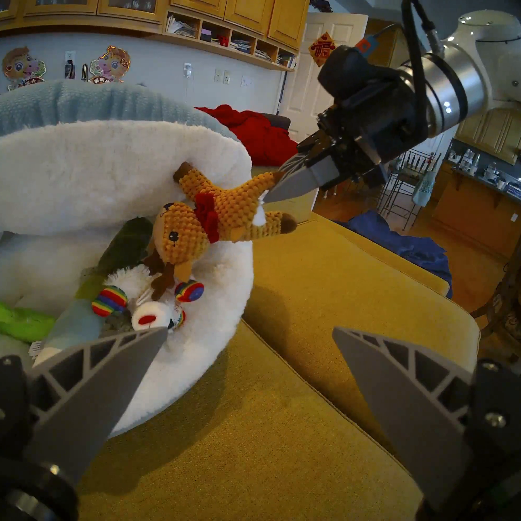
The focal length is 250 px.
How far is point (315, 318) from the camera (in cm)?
52.4
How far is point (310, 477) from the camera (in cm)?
27.7
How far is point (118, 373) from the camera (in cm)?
7.9
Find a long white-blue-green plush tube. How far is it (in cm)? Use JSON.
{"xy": [74, 323], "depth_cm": 23.2}
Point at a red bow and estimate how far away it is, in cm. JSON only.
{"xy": [205, 222], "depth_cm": 26.0}
